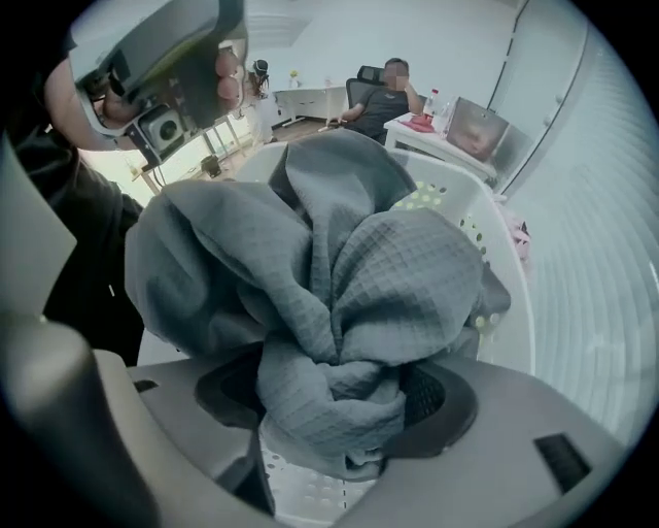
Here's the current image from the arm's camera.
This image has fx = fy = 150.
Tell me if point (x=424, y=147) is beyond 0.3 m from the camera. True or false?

True.

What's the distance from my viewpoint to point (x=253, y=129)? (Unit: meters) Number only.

1.85

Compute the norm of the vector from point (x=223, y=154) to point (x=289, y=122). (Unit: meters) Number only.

1.54

